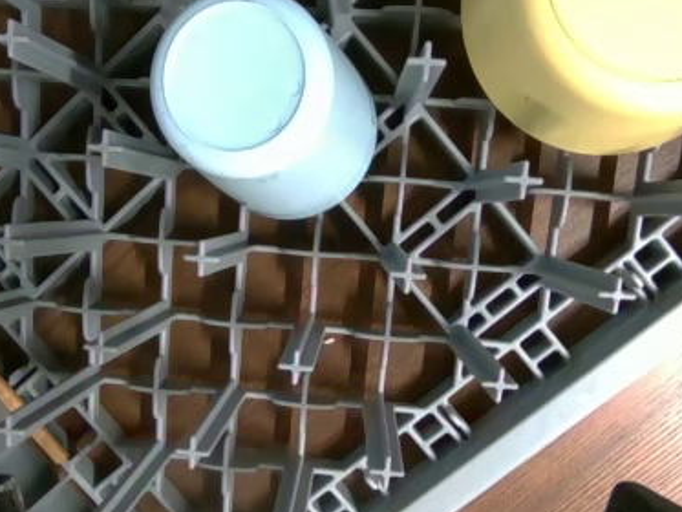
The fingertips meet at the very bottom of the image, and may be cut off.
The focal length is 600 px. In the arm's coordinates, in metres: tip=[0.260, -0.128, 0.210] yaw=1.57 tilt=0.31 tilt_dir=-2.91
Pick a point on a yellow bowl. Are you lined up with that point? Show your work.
Yellow bowl: pixel (613, 48)
Spot straight below the gripper: (339, 307)
Error right in the image ≈ 0.093 m
Error up in the image ≈ 0.103 m
Image right, in the arm's axes = (cos(yaw), sin(yaw)) = (cos(1.57), sin(1.57)) = (0.001, 1.000)
Image up, in the arm's axes = (-sin(yaw), cos(yaw)) = (-1.000, 0.001)
Move = error right × image right + error up × image up = 0.093 × (0.001, 1.000) + 0.103 × (-1.000, 0.001) = (-0.103, 0.093) m
Goal = tip + move = (0.260, -0.128) + (-0.103, 0.093) = (0.157, -0.035) m
Distance to move = √((-0.103)² + 0.093²) = 0.139 m
Lined up (within 0.02 m)? 0.139 ≥ 0.02, so no
